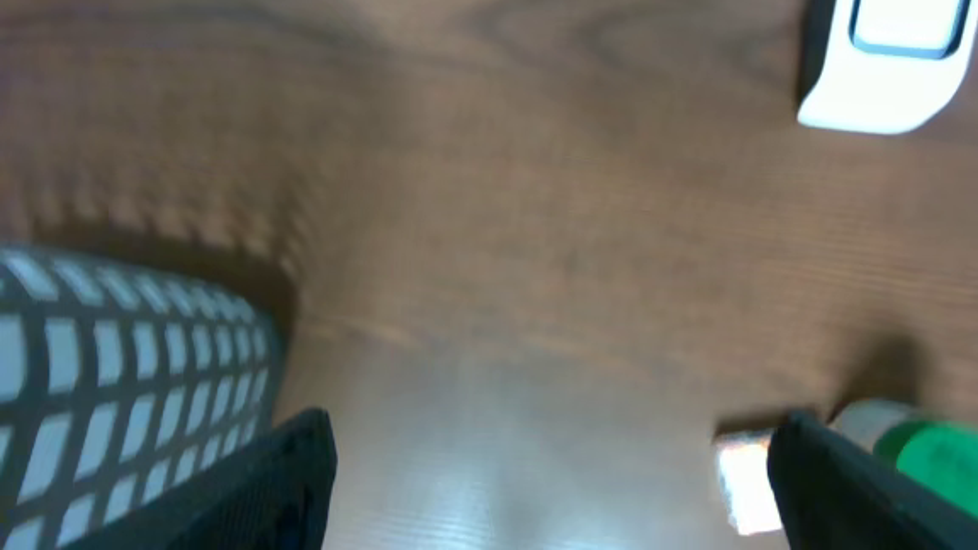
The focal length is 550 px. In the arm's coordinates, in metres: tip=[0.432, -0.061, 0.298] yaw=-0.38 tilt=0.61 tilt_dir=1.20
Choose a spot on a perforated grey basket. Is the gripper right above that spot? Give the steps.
Perforated grey basket: at (141, 353)
Going straight down, the gripper lands at: (546, 356)
Error right in the image ≈ -0.175 m
Error up in the image ≈ 0.007 m
Image right, in the arm's axes = (cos(yaw), sin(yaw)) = (cos(-0.38), sin(-0.38)) = (0.929, -0.371)
Image up, in the arm's axes = (-sin(yaw), cos(yaw)) = (0.371, 0.929)
Move = error right * image right + error up * image up = -0.175 * (0.929, -0.371) + 0.007 * (0.371, 0.929) = (-0.160, 0.071) m
Goal = tip + move = (0.432, -0.061) + (-0.160, 0.071) = (0.272, 0.010) m
Distance to move = sqrt((-0.160)^2 + 0.071^2) = 0.175 m
Lined up (within 0.02 m)? 0.175 >= 0.02, so no
